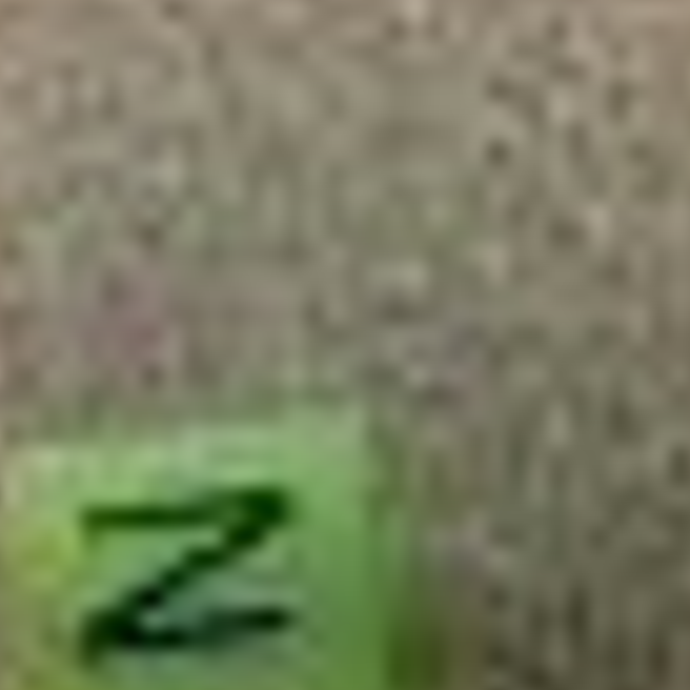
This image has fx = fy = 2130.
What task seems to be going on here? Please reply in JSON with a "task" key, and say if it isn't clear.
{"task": "unclear; possibly approaching or handling a green block with a letter-like mark"}
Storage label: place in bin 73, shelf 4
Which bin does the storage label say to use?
Bin 73
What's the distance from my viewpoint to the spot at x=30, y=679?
19.2 cm
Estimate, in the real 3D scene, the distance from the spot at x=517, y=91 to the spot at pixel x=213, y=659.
10.2 cm
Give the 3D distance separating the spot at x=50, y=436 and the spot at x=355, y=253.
4.2 cm
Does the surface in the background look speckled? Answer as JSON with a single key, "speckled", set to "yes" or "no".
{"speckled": "yes"}
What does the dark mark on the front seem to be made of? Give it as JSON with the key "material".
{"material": "ink, probably from a marker"}
